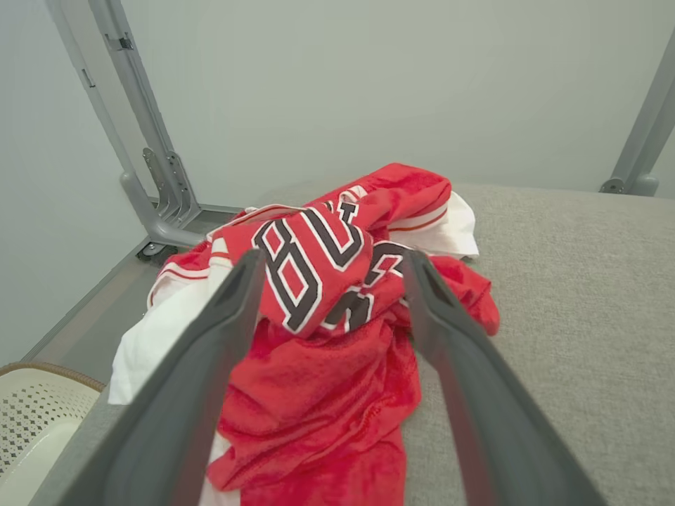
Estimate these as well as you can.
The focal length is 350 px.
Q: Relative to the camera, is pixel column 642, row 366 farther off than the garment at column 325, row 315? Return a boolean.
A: True
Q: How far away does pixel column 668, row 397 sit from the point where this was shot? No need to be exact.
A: 205 mm.
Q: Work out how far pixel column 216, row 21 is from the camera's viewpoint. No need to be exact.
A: 510 mm.
